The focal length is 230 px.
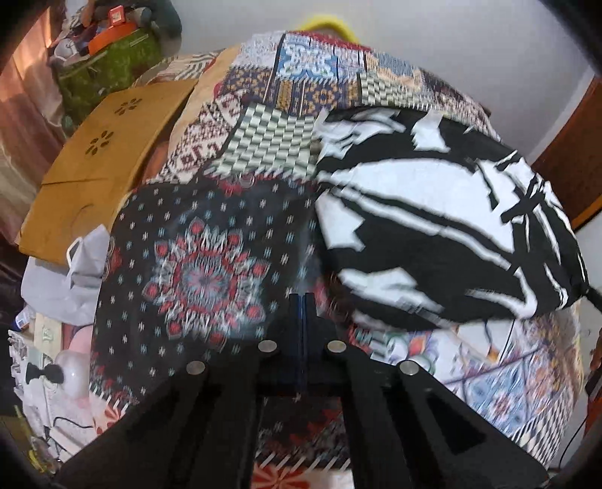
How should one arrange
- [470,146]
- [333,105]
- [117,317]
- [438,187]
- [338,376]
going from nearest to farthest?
[338,376], [117,317], [438,187], [470,146], [333,105]

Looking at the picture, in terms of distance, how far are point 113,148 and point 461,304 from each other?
0.58 meters

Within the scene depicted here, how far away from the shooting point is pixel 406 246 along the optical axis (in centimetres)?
17.6

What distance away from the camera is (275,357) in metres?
0.08

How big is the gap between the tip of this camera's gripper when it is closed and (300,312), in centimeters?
2.7

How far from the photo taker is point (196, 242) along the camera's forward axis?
0.609 feet

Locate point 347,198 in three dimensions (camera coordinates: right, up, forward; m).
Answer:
(0.040, 0.040, 0.198)

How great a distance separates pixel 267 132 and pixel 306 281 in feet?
0.86

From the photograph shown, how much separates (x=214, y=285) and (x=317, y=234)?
0.322 ft

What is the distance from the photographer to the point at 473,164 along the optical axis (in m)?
0.22

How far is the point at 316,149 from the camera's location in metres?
0.29

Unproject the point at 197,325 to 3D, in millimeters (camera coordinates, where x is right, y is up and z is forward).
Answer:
(-82, -64, 159)

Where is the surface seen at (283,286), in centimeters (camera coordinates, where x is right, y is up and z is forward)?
(-1.5, -3.5, 18.6)

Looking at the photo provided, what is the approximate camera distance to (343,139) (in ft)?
0.80

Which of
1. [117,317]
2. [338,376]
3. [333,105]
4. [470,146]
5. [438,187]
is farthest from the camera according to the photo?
[333,105]

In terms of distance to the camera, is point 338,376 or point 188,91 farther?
point 188,91

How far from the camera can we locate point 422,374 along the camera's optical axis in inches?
2.38

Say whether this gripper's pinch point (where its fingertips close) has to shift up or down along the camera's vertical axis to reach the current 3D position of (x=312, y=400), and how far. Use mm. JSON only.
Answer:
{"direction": "down", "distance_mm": 70}

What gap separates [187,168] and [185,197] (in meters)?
0.07

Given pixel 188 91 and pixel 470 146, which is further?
pixel 188 91

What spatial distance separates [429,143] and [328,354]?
264 millimetres

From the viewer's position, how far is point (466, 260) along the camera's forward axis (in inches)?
6.64

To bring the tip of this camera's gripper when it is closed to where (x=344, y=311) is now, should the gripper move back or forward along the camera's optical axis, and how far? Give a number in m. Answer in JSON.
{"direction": "forward", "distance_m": 0.048}

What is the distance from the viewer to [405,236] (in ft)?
0.59

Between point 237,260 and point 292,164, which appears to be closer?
point 237,260

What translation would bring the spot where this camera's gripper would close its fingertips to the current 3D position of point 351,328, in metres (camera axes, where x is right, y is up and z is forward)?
(0.039, -0.031, 0.037)

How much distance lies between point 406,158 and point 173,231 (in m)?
0.24
